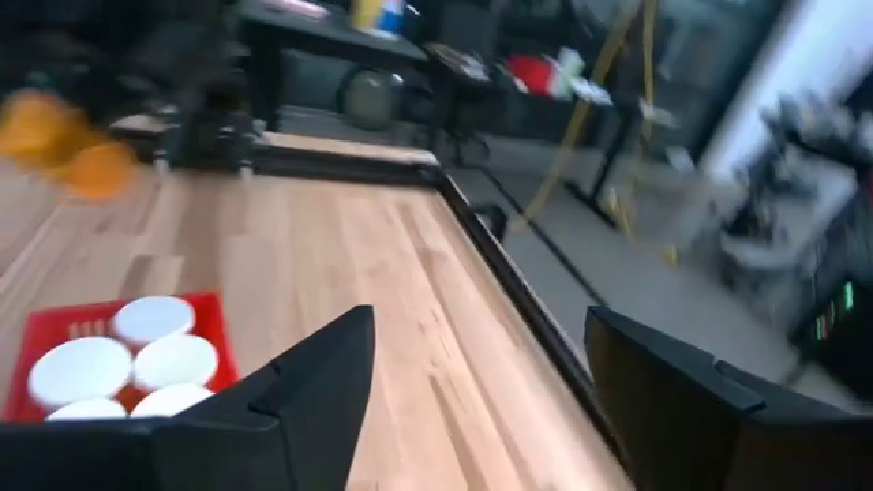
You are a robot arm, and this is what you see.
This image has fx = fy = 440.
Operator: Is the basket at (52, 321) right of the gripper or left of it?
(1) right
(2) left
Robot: (2) left
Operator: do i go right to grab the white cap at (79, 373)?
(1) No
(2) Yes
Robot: (1) No
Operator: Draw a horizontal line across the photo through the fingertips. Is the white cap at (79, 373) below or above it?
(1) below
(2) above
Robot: (1) below
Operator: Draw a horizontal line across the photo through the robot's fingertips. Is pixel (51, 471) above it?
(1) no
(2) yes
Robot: (1) no
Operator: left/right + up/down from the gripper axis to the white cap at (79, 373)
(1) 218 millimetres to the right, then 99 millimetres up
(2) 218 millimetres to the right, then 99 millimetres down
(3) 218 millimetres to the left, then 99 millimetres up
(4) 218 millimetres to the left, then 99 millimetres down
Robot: (4) 218 millimetres to the left, then 99 millimetres down
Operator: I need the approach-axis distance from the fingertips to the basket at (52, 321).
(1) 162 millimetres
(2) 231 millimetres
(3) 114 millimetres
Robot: (1) 162 millimetres
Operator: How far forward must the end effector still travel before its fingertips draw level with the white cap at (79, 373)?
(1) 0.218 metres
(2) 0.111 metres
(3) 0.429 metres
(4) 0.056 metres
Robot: (2) 0.111 metres
